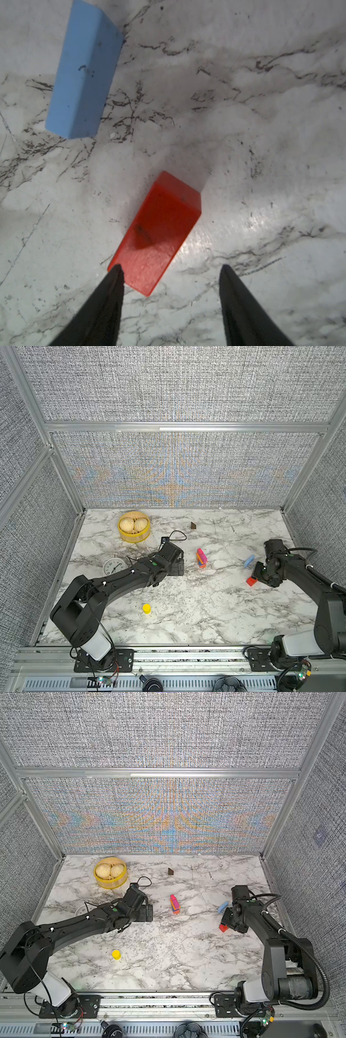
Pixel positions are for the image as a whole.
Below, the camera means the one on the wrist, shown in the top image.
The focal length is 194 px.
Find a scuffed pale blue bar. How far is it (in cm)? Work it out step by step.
Position in the image: (83, 75)
Opposite edges: (58, 65), (112, 78)
Size in pixels = sqrt((112 - 58)^2 + (78 - 65)^2) = 56 px
Actual size ≈ 2.9 cm
Distance from the camera = focal length * actual size / size in pixels = 194 * 2.9 / 56 = 10.0 cm
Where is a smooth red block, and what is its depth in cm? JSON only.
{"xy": [160, 230], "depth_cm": 10.3}
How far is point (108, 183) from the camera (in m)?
0.134
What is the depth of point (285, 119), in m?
0.113
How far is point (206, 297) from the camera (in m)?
0.142
